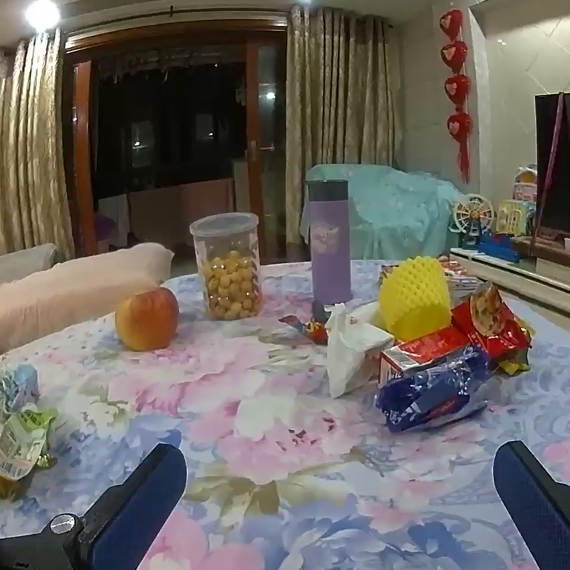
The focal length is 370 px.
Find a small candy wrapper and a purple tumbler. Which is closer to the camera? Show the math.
Small candy wrapper: at (440, 394), depth ~ 27.2 cm
Purple tumbler: at (326, 195), depth ~ 52.3 cm
Compare the depths: 27.2 < 52.3
Answer: small candy wrapper
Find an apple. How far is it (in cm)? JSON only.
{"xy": [148, 315], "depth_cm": 42.1}
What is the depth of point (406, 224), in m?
1.98
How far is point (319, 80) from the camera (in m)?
2.31
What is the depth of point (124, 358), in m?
0.41
